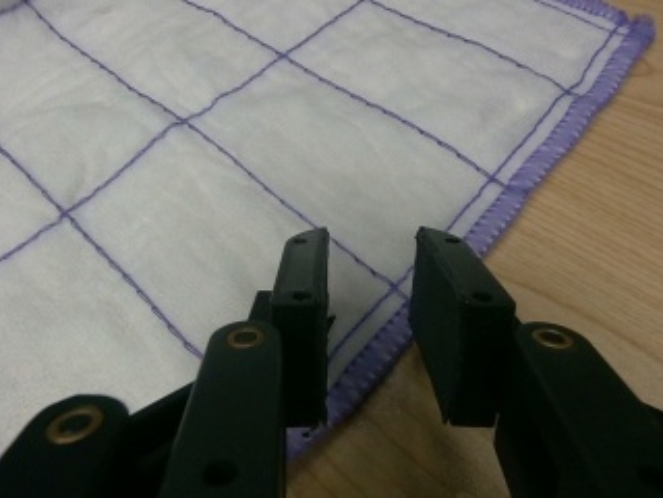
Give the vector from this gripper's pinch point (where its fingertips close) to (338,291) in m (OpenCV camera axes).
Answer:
(-0.006, 0.005, 0.004)

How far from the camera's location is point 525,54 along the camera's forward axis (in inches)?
6.22

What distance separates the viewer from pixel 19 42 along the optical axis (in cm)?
17.7

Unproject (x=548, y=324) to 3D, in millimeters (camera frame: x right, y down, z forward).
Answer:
(33, 12, 69)

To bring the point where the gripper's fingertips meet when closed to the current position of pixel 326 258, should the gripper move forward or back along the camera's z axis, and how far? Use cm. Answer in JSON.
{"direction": "back", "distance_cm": 2.6}

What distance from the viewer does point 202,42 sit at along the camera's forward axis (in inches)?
6.73

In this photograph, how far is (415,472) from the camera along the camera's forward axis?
0.095 metres

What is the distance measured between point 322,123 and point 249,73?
37mm

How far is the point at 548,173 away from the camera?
0.432 ft

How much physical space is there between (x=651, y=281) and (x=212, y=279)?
113 millimetres

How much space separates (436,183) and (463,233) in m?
0.018

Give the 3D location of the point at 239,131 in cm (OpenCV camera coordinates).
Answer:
(-3.0, -3.8, 14.6)

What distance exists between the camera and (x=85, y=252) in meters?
0.126

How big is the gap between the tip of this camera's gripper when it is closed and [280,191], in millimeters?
39

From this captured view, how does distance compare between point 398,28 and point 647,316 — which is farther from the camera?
point 398,28

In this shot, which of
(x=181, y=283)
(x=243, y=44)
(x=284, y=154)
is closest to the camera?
(x=181, y=283)

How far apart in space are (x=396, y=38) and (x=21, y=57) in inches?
5.70

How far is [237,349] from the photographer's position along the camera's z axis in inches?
2.60

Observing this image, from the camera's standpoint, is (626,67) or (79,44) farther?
(79,44)

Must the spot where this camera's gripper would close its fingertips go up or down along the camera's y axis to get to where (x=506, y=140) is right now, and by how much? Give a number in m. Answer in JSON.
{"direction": "up", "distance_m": 0.040}

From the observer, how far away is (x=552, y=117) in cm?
14.3

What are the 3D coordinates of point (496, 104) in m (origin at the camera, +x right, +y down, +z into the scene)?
(0.054, -0.047, 0.147)

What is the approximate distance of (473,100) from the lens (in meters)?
0.148

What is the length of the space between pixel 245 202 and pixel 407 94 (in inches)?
2.60

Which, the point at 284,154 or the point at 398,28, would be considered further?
the point at 398,28

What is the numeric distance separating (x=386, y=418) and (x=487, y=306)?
1.76 inches

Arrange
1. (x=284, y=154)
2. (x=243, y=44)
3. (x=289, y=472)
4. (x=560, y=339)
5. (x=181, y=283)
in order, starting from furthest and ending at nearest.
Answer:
(x=243, y=44)
(x=284, y=154)
(x=181, y=283)
(x=289, y=472)
(x=560, y=339)
